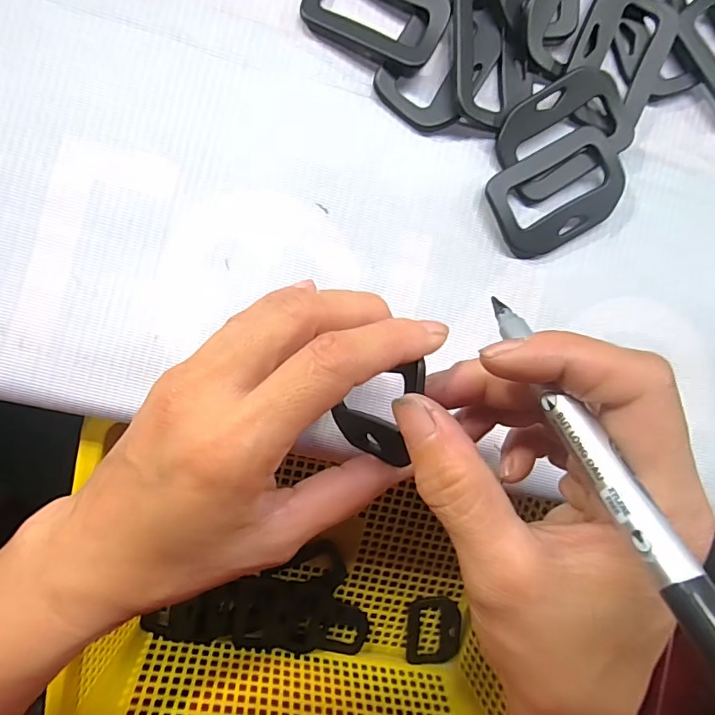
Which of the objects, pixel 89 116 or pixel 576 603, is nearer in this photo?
pixel 576 603

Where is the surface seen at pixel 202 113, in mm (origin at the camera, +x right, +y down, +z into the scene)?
(-66, -103, 207)

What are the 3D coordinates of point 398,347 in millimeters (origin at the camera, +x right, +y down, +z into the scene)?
(12, -3, 147)

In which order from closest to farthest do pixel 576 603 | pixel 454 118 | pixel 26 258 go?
pixel 576 603 < pixel 26 258 < pixel 454 118

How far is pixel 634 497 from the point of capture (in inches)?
4.81

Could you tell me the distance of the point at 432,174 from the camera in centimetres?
22.7

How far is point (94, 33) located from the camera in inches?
7.91

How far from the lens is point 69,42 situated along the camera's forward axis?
0.20 m

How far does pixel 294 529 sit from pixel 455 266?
0.14 m

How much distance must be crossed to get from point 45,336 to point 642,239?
10.73 inches

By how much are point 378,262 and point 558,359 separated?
0.349 ft

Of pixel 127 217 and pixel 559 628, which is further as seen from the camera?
pixel 127 217

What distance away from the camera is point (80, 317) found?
0.644 feet

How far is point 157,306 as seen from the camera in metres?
0.20

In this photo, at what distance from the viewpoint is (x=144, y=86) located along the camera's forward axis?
204 mm

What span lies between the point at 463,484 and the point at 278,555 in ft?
0.22

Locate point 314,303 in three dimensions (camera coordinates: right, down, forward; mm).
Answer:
(-13, -16, 148)

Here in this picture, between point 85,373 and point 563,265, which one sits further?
point 563,265

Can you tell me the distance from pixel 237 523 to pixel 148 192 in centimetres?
14.2

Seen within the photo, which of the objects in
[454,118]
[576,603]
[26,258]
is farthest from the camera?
[454,118]

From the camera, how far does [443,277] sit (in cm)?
22.7

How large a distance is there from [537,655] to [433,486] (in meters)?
0.05

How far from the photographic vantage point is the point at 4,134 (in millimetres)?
193
